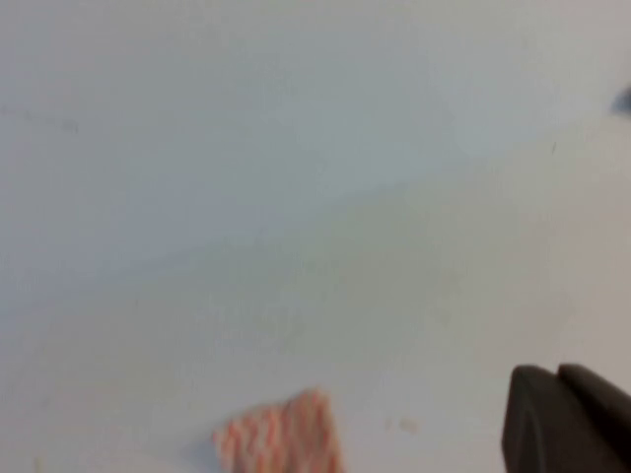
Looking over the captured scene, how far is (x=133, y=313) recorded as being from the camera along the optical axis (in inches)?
21.13

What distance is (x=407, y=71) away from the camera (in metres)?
0.47

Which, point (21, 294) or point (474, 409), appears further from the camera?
point (21, 294)

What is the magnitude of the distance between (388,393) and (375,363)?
0.03 metres

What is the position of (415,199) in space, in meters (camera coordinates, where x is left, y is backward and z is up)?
(-0.093, -0.515, 0.038)

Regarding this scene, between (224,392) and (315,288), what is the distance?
11.0 cm

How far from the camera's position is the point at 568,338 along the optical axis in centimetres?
39.8

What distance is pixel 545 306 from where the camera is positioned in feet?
1.37

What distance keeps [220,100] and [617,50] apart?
1.081 feet

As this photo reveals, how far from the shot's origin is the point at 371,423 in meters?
0.41

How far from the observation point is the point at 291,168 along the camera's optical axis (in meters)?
0.50

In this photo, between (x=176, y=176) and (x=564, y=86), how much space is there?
33.1 cm

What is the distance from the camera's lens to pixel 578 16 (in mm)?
477

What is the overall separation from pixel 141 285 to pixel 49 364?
0.337 ft

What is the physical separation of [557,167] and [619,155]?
0.05m

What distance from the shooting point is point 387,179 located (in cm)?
52.4

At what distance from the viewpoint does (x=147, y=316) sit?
52.9 cm

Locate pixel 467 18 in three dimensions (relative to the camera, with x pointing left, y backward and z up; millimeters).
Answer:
(-121, -454, 171)

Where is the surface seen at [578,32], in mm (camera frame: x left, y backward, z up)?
(-219, -485, 171)
